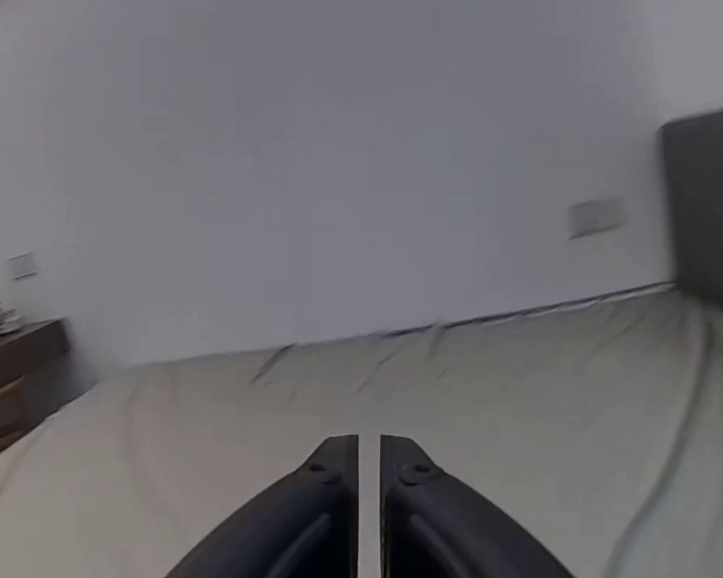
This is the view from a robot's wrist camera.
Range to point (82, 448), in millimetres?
Roughly 1044 millimetres
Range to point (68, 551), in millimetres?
Roughly 644 millimetres
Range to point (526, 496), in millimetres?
Roughly 641 millimetres
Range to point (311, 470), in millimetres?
Roughly 93 millimetres
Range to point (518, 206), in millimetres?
Roughly 1376 millimetres
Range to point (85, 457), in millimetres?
Roughly 993 millimetres
